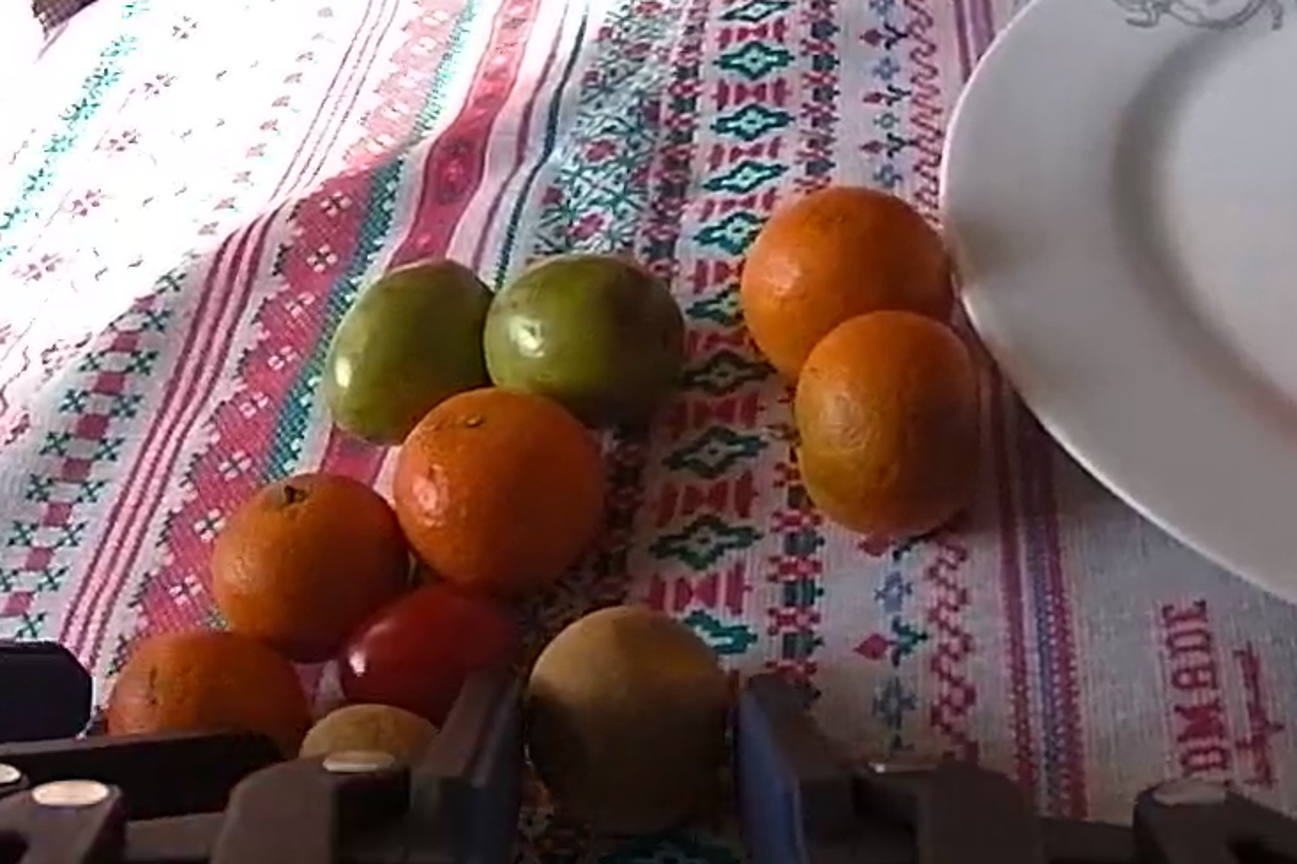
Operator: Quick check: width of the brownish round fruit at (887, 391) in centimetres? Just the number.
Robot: 2.5
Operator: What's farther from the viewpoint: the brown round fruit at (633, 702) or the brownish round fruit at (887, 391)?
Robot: brownish round fruit
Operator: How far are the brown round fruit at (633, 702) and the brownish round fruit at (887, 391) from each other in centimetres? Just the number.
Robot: 5.9
